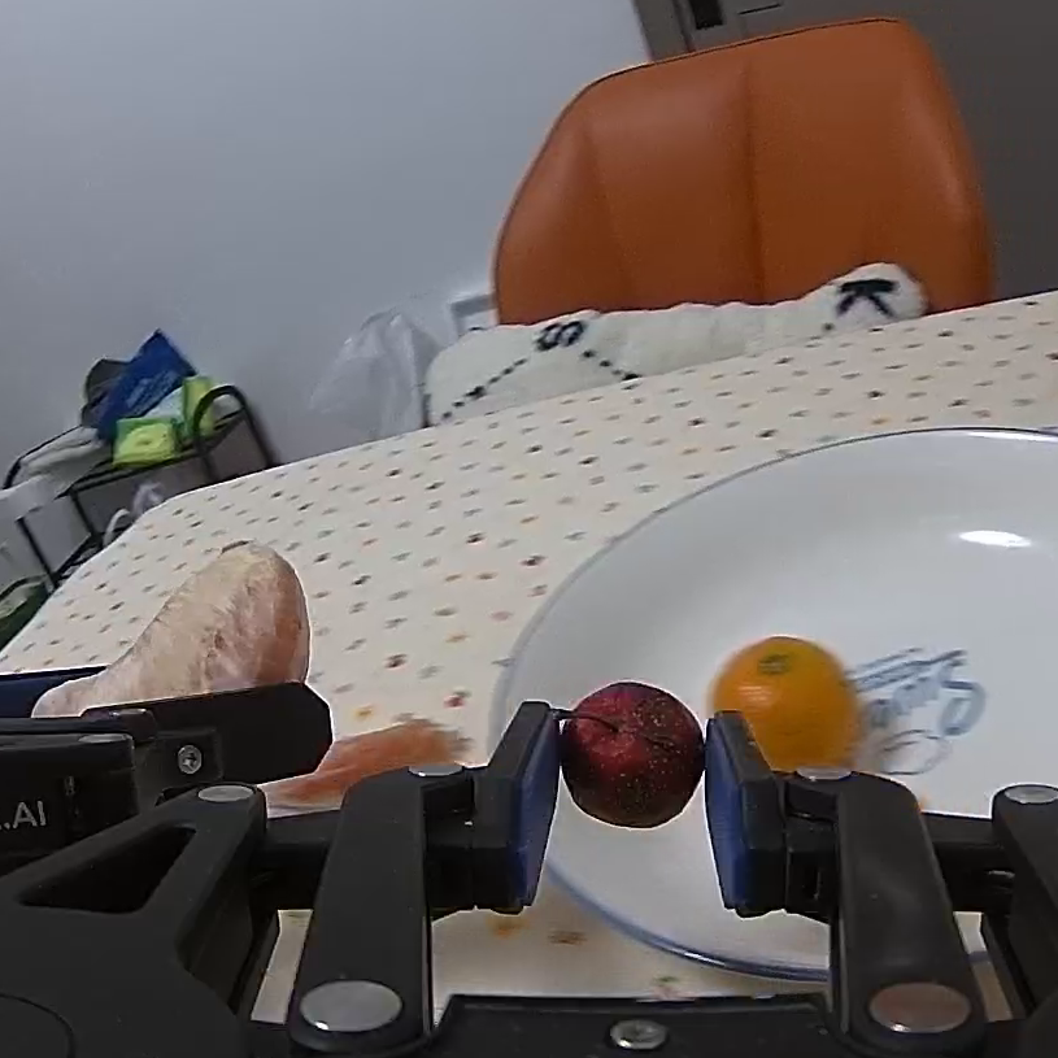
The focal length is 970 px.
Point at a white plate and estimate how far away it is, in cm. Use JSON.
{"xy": [1046, 609], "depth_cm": 26.4}
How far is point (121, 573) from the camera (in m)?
0.53
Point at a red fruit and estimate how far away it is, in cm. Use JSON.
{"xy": [627, 743], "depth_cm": 12.6}
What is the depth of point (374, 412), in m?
1.66
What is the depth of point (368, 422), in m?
1.68
